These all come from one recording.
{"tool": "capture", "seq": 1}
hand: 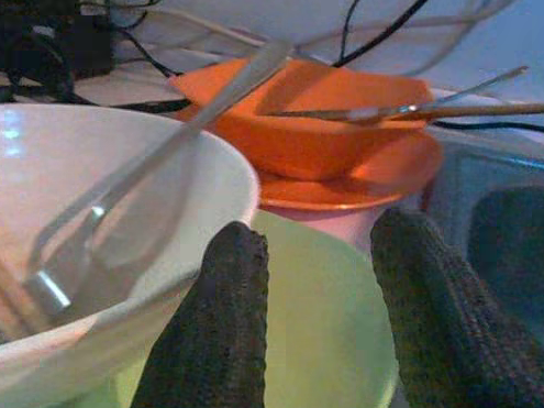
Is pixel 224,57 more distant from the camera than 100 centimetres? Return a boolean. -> False
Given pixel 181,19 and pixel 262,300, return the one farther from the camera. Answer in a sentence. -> Pixel 181,19 is further.
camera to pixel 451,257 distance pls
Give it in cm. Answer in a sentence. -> I'd say 7.6 centimetres.
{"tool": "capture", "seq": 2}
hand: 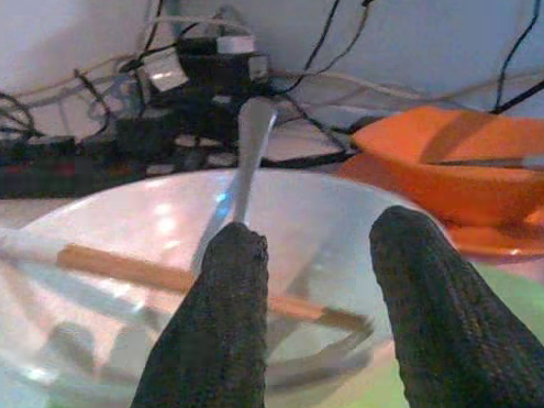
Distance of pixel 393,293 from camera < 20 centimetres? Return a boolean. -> True
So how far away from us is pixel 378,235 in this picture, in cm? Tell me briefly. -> 9.6 centimetres from the camera.
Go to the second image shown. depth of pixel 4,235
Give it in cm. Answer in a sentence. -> It's 16.2 centimetres away.
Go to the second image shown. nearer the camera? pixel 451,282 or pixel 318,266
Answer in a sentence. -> The nearer one is pixel 451,282.
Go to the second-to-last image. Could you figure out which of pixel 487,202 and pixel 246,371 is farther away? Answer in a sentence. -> The more distant is pixel 487,202.
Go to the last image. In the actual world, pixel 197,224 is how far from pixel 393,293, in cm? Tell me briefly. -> Around 15.7 centimetres.
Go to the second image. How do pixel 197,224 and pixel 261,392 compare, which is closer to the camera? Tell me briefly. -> Pixel 261,392.
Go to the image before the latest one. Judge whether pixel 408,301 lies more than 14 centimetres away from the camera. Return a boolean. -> False
